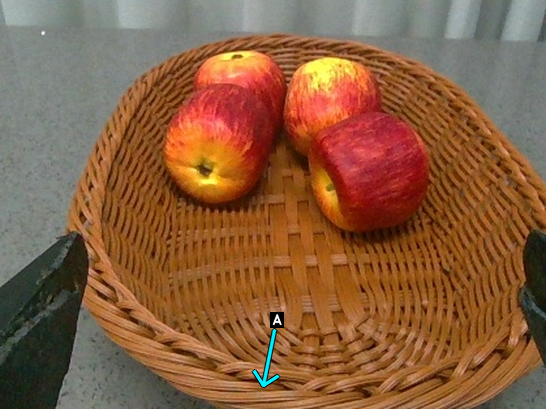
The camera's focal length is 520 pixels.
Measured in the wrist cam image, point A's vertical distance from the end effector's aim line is 8.6 centimeters down.
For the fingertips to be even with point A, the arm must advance 2.7 centimeters.
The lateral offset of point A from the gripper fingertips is 0.4 centimeters to the left.
